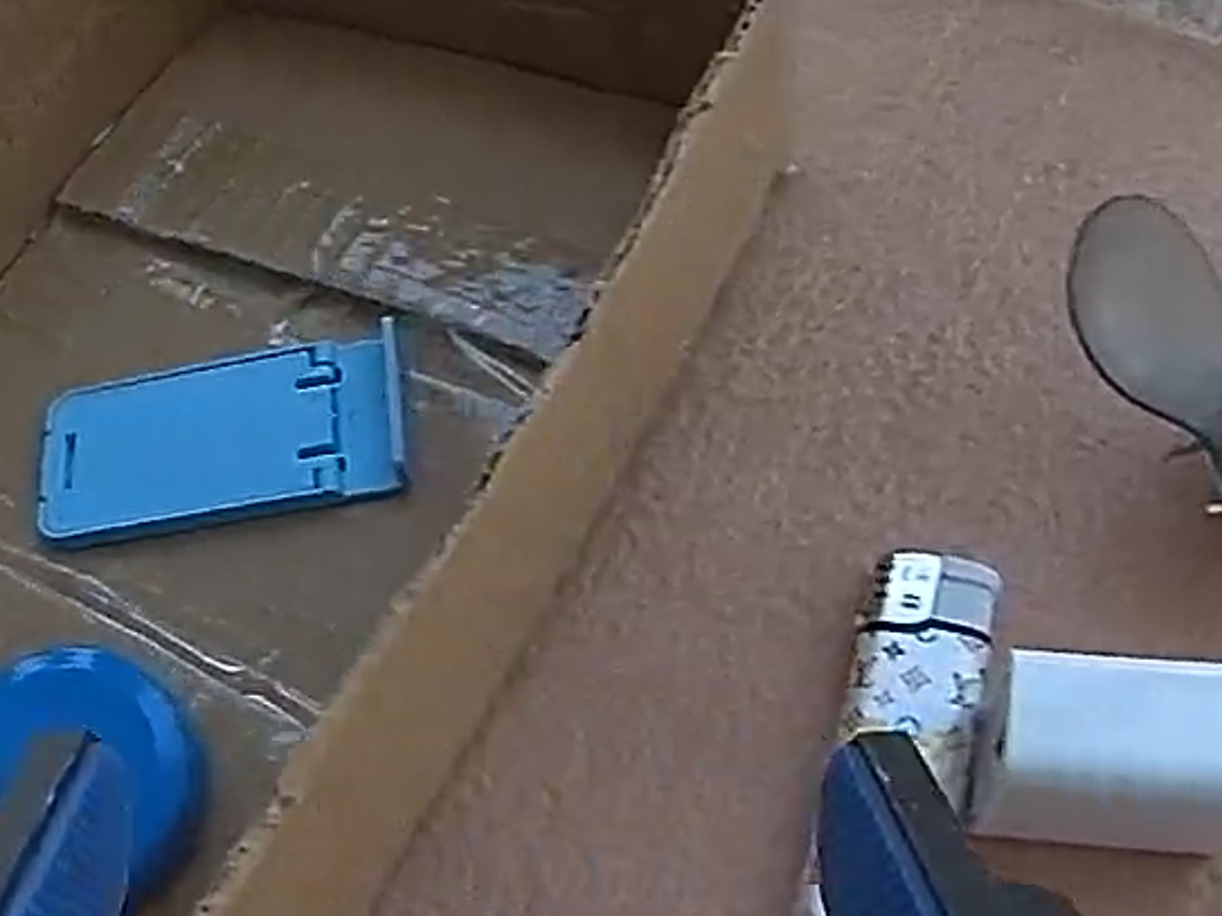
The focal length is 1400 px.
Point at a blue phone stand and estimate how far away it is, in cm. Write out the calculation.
Position in the image: (228, 437)
Endpoints: (40, 465), (408, 405)
Size in the image = sqrt((408 - 40)^2 + (465 - 405)^2) = 373 px
Actual size ≈ 7.7 cm
Depth = focal length * actual size / size in the image = 1400 * 7.7 / 373 = 28.9 cm
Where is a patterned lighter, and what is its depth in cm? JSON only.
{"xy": [921, 667], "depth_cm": 22.2}
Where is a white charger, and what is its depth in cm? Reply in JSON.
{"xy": [1139, 741], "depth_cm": 18.4}
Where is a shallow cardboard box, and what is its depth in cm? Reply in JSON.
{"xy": [642, 275], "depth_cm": 22.1}
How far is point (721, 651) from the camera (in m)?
0.24
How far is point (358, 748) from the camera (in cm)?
18.4
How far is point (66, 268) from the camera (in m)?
0.32
